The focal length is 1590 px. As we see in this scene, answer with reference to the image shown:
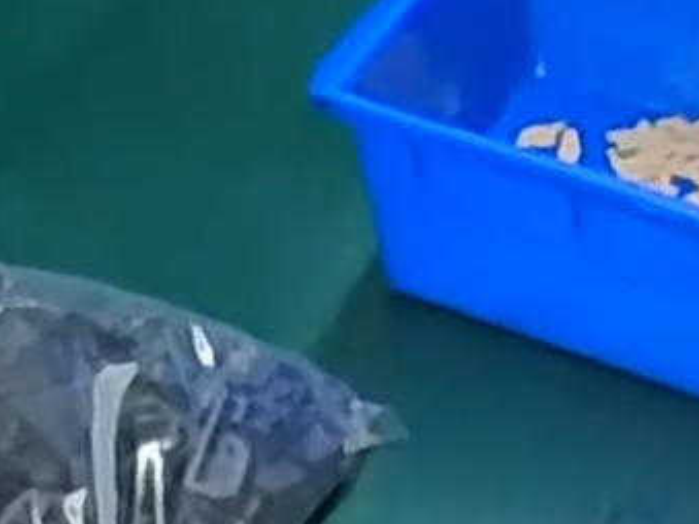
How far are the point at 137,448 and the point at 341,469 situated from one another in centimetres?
5.0

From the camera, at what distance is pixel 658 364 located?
1.167 ft

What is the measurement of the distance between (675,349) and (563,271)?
3.1cm

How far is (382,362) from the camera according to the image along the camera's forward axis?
381 mm

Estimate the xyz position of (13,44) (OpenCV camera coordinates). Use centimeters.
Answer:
(-9.1, -6.0, 45.9)

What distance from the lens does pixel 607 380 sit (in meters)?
0.371

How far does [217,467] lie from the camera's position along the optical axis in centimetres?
33.4

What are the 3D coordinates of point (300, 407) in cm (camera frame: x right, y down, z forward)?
(-1.0, 3.1, 34.7)

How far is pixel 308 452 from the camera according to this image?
347mm

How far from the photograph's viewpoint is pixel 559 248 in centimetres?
34.2

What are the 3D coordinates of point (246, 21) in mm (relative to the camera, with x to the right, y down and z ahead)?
(-28, -68, 460)

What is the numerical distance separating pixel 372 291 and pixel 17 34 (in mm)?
136

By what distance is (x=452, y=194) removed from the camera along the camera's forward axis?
13.58 inches

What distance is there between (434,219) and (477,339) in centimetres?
3.9

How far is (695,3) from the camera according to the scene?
398 mm

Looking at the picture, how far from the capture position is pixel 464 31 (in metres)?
0.401
